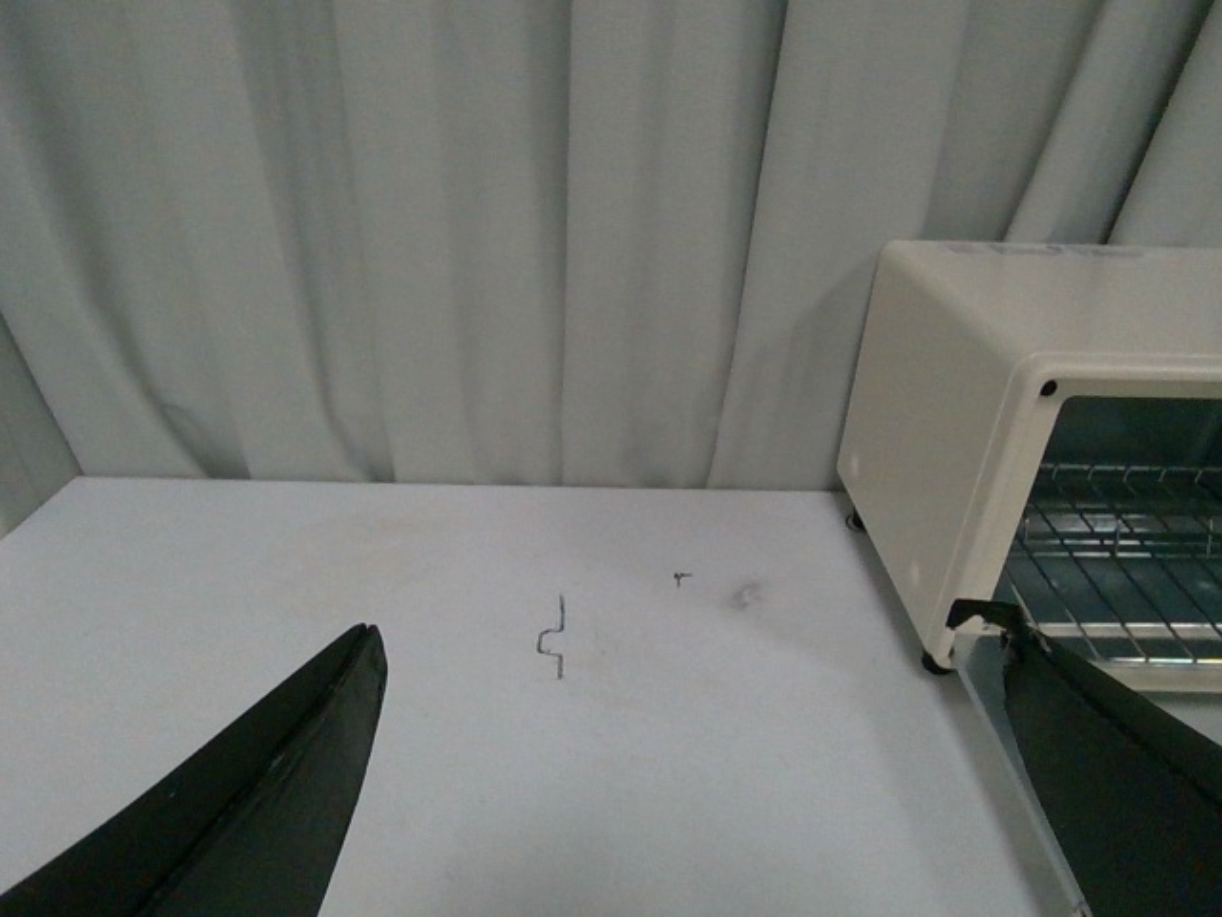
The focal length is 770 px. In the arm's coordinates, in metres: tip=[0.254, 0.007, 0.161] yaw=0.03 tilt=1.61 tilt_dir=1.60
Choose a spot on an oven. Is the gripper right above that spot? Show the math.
Oven: pixel (955, 419)
Where the gripper would land: below the image
Error right in the image ≈ 0.169 m
Error up in the image ≈ 0.270 m
Image right, in the arm's axes = (cos(yaw), sin(yaw)) = (cos(0.03), sin(0.03)) = (1.000, 0.030)
Image up, in the arm's axes = (-sin(yaw), cos(yaw)) = (-0.030, 1.000)
Move = error right × image right + error up × image up = 0.169 × (1.000, 0.030) + 0.270 × (-0.030, 1.000) = (0.161, 0.275) m
Goal = tip + move = (0.254, 0.007) + (0.161, 0.275) = (0.415, 0.282) m
Length of the move = √(0.161² + 0.275²) = 0.319 m
Lined up (within 0.02 m)? 0.319 ≥ 0.02, so no
